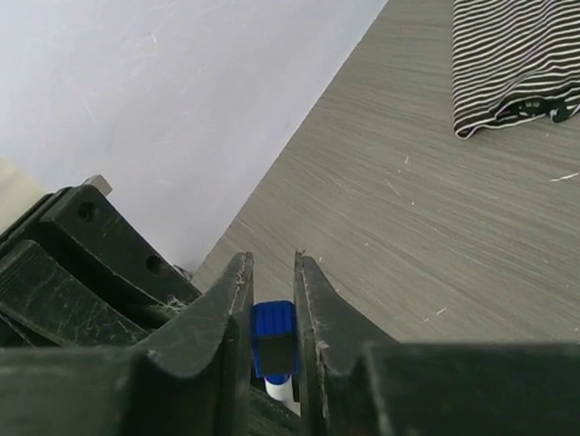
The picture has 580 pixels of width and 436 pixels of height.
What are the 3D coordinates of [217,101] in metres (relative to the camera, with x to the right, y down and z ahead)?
(-0.117, -0.188, 0.759)

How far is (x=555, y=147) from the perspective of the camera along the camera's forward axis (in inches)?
18.74

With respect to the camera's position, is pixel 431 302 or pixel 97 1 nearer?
pixel 431 302

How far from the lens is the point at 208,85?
0.742m

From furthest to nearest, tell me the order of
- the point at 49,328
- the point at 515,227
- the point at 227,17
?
the point at 227,17, the point at 515,227, the point at 49,328

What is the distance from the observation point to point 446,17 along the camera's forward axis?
2.201ft

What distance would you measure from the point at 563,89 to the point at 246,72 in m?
0.462

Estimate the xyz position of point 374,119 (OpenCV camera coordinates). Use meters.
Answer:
(0.119, -0.139, 0.671)

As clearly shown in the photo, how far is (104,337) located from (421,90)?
1.878 ft

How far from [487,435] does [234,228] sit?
752 mm

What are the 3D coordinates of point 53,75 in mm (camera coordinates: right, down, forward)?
(-320, -193, 627)

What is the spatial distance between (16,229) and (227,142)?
2.071 feet

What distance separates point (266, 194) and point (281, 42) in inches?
9.97

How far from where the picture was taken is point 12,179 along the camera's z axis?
18.4cm

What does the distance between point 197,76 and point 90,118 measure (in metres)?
0.173

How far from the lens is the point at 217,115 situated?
768mm

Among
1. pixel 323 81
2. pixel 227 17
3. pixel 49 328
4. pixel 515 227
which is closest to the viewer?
pixel 49 328

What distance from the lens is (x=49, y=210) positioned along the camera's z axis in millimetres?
175

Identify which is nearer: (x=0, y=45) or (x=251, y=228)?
(x=0, y=45)

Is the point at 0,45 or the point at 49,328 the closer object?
the point at 49,328

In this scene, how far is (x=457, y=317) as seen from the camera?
0.463 meters

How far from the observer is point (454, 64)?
606 millimetres

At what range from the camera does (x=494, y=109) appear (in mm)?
518
